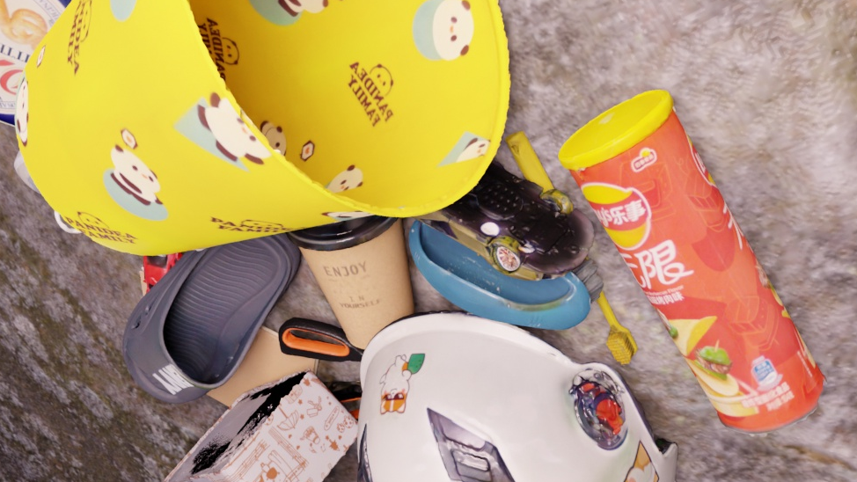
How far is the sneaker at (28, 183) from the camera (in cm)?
70.5
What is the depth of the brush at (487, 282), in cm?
56.4
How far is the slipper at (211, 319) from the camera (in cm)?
74.2
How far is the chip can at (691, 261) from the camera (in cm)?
49.7
